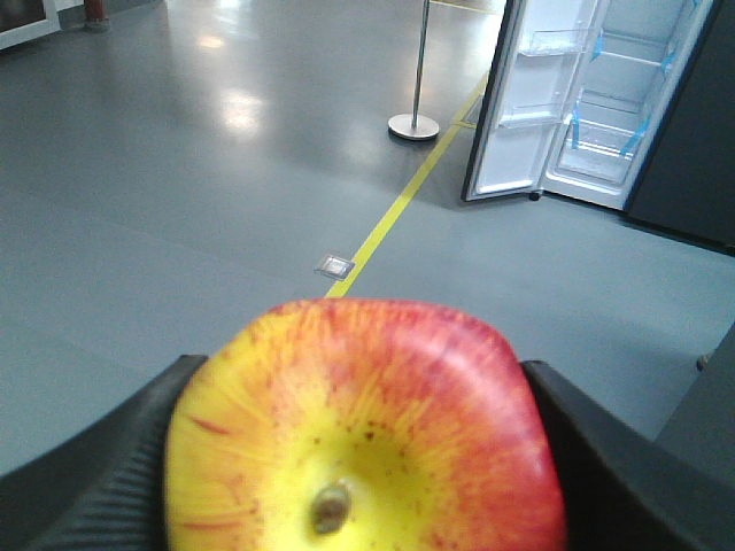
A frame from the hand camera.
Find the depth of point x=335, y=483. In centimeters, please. 8.9 cm
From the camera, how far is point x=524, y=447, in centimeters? 9.0 cm
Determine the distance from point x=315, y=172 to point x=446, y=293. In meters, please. 0.930 m
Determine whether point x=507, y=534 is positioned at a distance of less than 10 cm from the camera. yes
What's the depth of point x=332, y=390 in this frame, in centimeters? 9.0 cm
